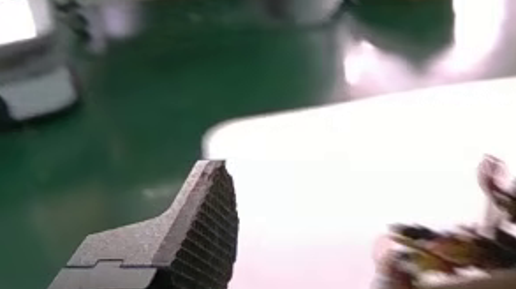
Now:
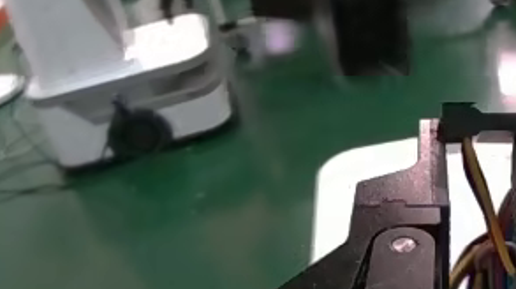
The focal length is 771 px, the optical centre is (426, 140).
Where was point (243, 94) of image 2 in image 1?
[85, 75]
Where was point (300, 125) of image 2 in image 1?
[144, 109]
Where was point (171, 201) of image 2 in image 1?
[10, 184]
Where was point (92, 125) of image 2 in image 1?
out of view
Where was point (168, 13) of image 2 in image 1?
out of view
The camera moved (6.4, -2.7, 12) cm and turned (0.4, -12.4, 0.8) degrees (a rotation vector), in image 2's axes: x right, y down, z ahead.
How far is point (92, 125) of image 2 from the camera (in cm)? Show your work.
Same point in image 1: out of view, so can't triangulate
Estimated depth: about 242.2 cm
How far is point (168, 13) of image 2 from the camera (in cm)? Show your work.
Same point in image 1: out of view, so can't triangulate
Estimated depth: about 224.7 cm
